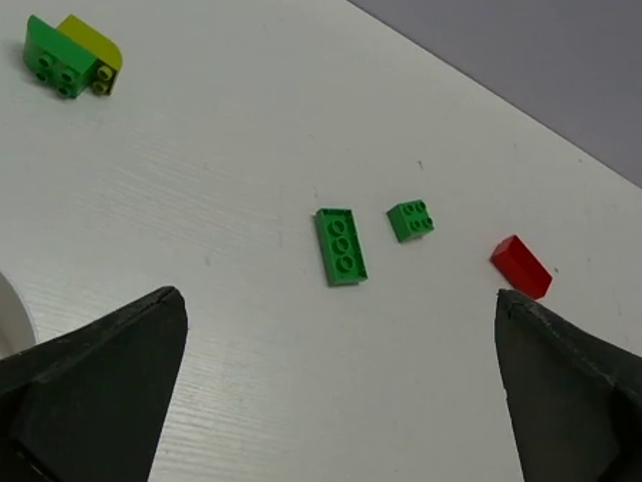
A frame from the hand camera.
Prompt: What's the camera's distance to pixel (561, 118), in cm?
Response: 71.3 cm.

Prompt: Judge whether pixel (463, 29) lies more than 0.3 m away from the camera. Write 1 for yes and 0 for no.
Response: 1

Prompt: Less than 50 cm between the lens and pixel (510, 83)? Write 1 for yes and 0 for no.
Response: 0

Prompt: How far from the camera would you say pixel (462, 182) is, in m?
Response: 0.596 m.

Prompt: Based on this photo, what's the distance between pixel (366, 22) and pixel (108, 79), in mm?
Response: 314 mm.

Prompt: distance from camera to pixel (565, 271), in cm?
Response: 63.0 cm.

